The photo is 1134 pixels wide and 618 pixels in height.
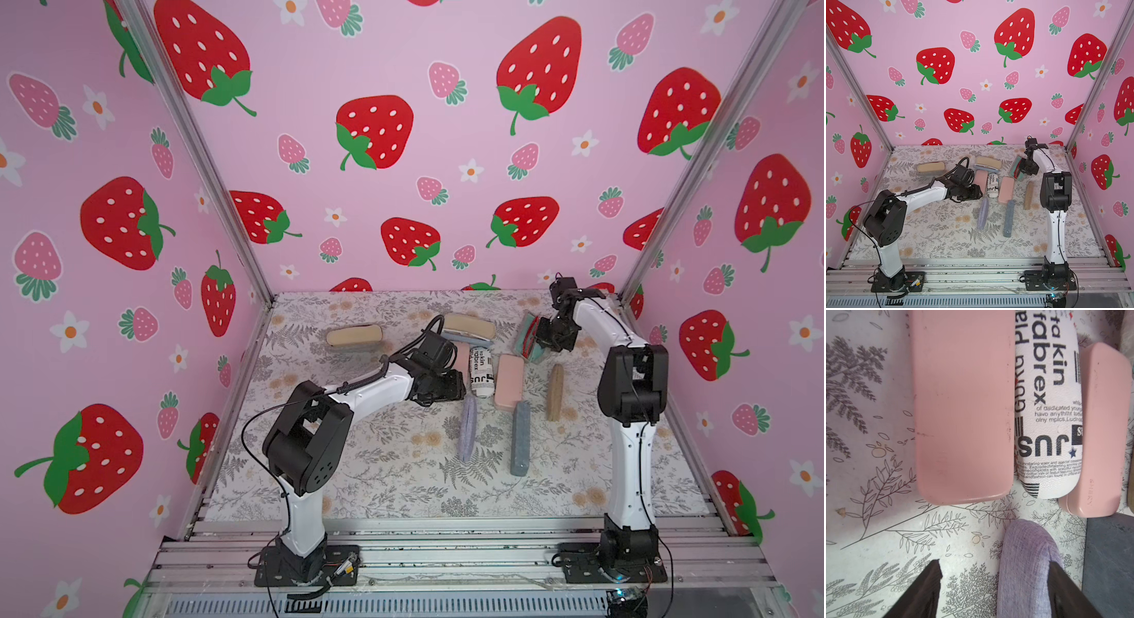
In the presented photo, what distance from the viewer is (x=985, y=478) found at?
12.1 cm

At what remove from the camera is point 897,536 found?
0.134m

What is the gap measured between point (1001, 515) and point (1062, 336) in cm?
14.9

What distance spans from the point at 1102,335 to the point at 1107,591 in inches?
10.87

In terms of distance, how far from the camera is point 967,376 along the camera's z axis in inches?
4.48

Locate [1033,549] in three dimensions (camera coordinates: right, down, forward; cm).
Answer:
(3.8, 5.6, 11.6)

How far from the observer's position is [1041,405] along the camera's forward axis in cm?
13.3

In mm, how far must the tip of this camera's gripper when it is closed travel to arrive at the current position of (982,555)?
69

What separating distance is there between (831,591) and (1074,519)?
22.4cm

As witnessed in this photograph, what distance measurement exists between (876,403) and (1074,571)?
259 mm

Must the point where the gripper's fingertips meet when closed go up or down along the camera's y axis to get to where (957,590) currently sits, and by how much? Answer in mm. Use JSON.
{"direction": "down", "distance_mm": 50}

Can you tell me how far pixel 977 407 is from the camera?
11.7 cm

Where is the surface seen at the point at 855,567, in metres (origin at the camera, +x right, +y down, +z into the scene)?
(-0.084, 0.066, 0.126)

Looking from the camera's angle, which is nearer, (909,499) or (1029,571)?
(1029,571)

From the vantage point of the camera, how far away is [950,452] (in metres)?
0.113

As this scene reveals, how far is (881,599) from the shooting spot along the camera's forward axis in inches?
5.19

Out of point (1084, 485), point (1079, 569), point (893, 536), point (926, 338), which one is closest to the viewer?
point (926, 338)

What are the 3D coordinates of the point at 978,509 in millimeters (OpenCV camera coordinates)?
(-1, 39, 154)

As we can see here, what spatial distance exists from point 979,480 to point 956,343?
3.24 inches

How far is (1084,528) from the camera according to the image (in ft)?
0.662

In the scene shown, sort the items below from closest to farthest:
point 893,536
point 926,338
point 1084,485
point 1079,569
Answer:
point 926,338 < point 893,536 < point 1084,485 < point 1079,569

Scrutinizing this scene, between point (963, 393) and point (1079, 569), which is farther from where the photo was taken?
point (1079, 569)

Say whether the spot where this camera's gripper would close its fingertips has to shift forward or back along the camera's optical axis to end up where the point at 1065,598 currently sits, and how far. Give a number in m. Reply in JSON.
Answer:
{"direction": "back", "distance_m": 0.029}

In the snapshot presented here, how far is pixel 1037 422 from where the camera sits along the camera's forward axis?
134 mm

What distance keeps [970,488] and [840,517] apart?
8.5cm

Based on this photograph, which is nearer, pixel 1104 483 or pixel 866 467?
pixel 866 467

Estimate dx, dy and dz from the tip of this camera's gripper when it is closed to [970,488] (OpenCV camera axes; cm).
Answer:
(-1.7, -3.7, 2.5)
